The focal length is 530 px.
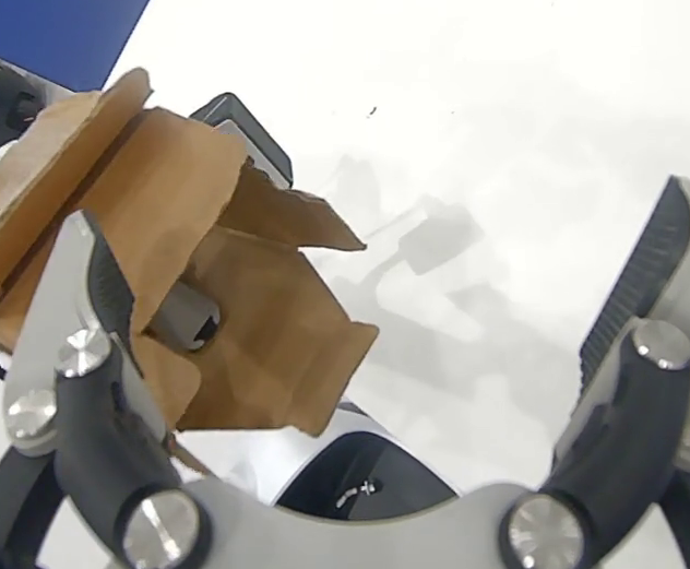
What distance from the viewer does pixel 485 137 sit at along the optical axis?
37.7cm

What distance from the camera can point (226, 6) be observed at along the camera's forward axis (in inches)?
23.30

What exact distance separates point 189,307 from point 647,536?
0.261 meters

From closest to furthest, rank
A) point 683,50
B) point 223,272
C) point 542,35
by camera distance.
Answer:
1. point 223,272
2. point 683,50
3. point 542,35

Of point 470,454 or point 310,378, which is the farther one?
point 470,454

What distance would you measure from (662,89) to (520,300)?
163 mm

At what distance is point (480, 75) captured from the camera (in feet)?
1.270

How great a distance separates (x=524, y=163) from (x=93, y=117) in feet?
0.981

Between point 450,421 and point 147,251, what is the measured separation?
10.55 inches

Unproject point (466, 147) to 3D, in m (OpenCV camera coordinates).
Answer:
(0.097, -0.102, 0.386)

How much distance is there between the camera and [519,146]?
363mm

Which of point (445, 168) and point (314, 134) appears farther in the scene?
point (314, 134)

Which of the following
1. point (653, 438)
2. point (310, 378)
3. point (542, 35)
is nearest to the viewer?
point (653, 438)

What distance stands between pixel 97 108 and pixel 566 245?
0.290 m

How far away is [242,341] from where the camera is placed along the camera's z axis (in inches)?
8.14

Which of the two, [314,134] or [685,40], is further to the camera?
[314,134]

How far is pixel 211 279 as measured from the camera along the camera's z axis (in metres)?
0.226

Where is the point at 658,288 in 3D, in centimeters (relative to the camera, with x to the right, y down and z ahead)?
(4.9, 0.1, 8.1)

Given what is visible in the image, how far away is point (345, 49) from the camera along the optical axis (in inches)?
18.52

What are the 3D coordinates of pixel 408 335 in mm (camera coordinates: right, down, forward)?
(50, 35, 387)

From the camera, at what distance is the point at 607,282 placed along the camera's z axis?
1.047 ft

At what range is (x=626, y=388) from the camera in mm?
72

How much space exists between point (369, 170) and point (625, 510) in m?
0.384
